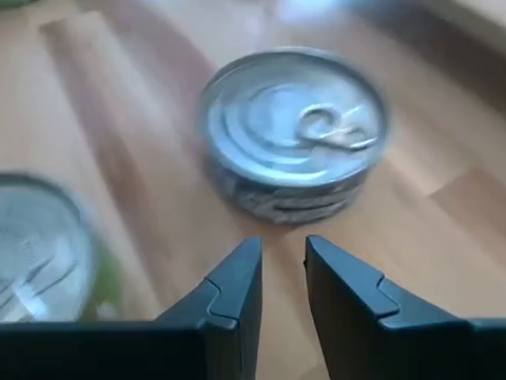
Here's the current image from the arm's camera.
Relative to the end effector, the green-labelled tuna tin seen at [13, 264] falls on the left.
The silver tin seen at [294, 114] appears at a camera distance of 6.0 inches.
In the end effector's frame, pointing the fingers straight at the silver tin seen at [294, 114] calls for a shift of 0.3 inches right and 1.3 inches up.
